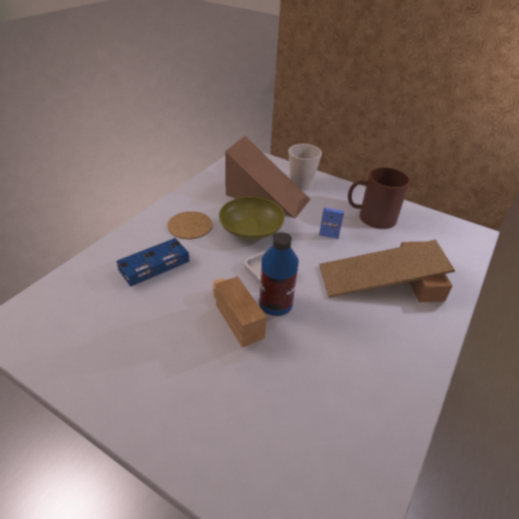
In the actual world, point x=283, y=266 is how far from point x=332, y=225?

~265 millimeters

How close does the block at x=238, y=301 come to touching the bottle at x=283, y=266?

~26 millimeters

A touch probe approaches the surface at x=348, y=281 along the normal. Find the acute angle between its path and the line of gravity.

~14°

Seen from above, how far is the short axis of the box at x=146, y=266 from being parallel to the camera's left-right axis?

~51°

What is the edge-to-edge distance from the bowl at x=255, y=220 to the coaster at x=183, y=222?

~28 millimeters

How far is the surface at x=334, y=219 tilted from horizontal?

~90°

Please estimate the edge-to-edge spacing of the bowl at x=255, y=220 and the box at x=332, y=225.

~77 millimeters

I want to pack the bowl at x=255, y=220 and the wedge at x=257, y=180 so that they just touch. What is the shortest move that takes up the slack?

~13 millimeters

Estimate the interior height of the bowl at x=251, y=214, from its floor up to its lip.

~32 millimeters

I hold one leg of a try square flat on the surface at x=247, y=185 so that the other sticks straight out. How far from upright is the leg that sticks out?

~90°

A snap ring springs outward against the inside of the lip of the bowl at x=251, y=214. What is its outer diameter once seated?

~136 millimeters

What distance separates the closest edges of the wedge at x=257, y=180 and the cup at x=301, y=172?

~18 millimeters

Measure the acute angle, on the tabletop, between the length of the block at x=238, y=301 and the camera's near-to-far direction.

~31°

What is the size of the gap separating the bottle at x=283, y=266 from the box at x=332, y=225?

~195 millimeters

